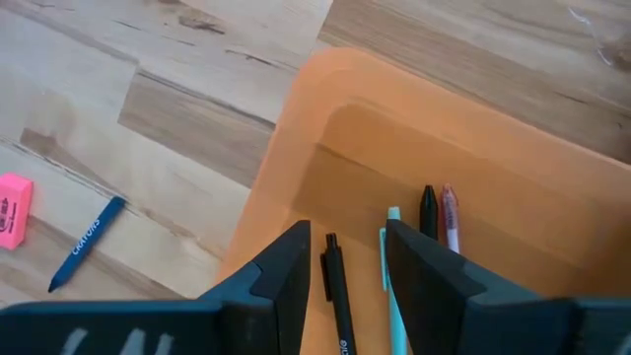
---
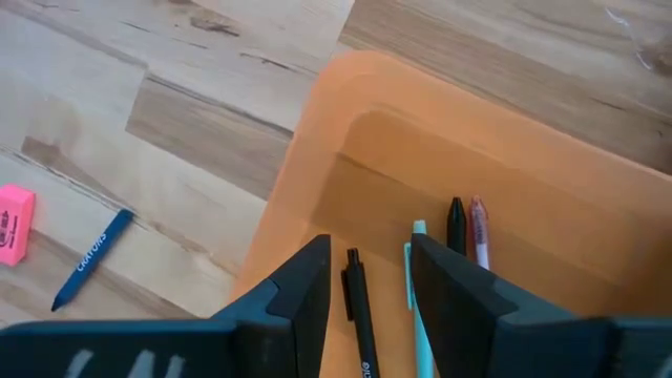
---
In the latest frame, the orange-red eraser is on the left.
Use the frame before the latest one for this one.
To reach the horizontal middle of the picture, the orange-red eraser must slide right.
